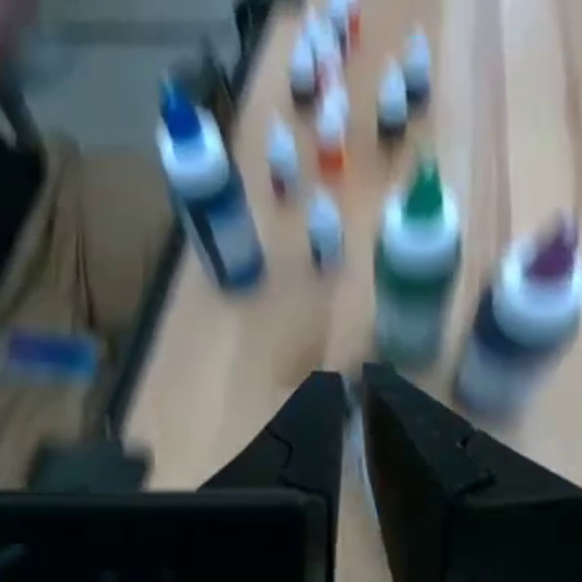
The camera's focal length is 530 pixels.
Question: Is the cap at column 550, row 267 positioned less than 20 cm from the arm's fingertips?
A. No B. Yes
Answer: B. Yes

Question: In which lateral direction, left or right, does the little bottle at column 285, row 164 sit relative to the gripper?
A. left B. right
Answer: A. left

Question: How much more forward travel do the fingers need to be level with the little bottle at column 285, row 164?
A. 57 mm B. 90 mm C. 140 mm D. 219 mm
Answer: D. 219 mm

